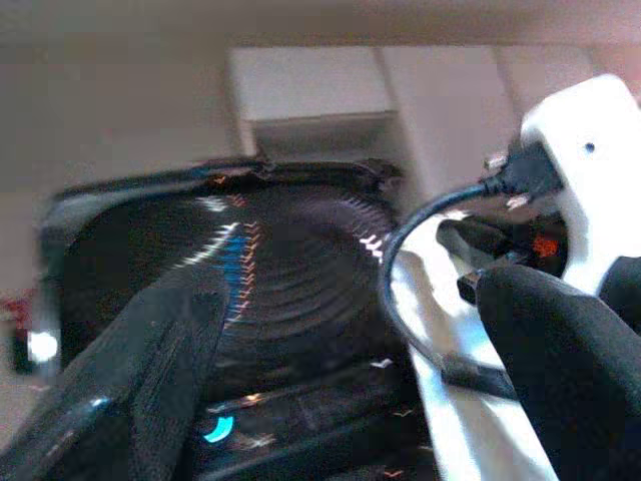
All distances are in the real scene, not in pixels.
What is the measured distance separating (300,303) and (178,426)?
0.497 m

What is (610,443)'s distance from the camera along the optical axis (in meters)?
0.062

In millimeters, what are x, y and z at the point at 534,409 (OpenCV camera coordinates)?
(42, 33, 82)

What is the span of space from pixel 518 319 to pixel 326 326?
1.602 feet

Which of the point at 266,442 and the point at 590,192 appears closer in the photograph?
the point at 590,192

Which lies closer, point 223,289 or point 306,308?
point 223,289

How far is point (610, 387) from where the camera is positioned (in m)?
0.062

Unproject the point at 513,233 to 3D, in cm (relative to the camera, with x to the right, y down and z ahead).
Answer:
(8.7, -0.5, 18.7)

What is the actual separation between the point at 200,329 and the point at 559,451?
71mm

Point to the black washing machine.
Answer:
(251, 261)

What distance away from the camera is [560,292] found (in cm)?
7.7

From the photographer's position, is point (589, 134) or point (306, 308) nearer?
point (589, 134)

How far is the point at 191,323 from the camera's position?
0.077 metres

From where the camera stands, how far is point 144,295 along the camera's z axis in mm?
79

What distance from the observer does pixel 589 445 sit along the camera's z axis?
6.7 centimetres

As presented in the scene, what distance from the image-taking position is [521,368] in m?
0.086

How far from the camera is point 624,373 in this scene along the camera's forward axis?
0.197ft
